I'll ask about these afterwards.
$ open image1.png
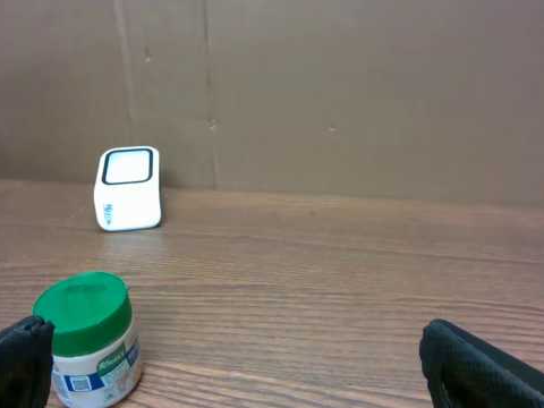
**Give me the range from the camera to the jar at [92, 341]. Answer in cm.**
The jar at [92, 341] appears at a camera distance of 23.6 cm.

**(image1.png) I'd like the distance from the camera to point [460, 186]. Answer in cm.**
Seen from the camera, point [460, 186] lies at a depth of 59.9 cm.

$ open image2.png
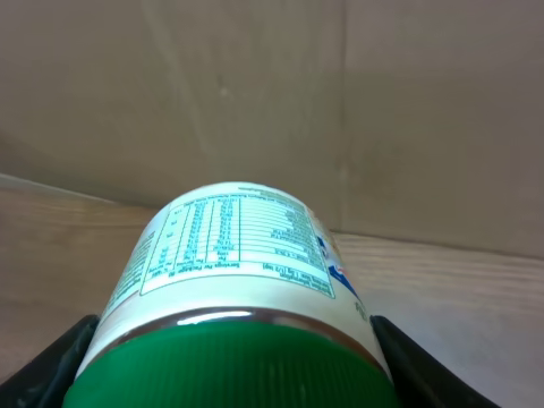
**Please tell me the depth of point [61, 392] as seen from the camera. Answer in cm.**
Point [61, 392] appears at a camera distance of 6.6 cm.

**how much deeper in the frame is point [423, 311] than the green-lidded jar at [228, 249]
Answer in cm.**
The range offset of point [423, 311] beyond the green-lidded jar at [228, 249] is 32.3 cm.

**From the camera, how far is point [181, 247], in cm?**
The distance from the camera to point [181, 247] comes out to 8.2 cm.

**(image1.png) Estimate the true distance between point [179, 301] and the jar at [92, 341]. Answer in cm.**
Going straight from point [179, 301] to the jar at [92, 341] covers 14.9 cm.

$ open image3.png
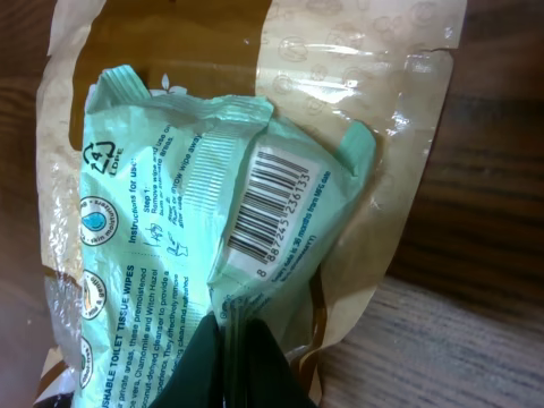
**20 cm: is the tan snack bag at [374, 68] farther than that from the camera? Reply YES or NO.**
NO.

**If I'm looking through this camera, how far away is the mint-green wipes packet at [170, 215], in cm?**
From the viewpoint of this photo, the mint-green wipes packet at [170, 215] is 9.1 cm away.

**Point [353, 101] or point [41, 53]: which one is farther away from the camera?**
Of point [353, 101] and point [41, 53], the one with the larger depth is point [41, 53].

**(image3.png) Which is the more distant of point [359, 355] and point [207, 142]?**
Between point [207, 142] and point [359, 355], the one that lies farther from the camera is point [359, 355].

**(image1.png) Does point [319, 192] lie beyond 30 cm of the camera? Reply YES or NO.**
YES.

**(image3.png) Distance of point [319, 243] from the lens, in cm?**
Looking through the camera, point [319, 243] is about 9.1 cm away.

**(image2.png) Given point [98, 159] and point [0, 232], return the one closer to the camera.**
Measured from the camera, the closer of point [98, 159] and point [0, 232] is point [98, 159].

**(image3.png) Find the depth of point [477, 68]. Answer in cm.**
Along the camera's viewing axis, point [477, 68] is 8.3 cm out.

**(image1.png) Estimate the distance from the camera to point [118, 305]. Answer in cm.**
Point [118, 305] is at a depth of 25.3 cm.

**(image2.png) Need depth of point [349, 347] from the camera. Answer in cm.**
Point [349, 347] lies at roughly 6.7 cm from the camera.

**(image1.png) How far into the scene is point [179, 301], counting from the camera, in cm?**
From where the picture was taken, point [179, 301] is about 38.3 cm away.

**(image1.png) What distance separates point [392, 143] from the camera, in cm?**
The camera is separated from point [392, 143] by 58.5 cm.

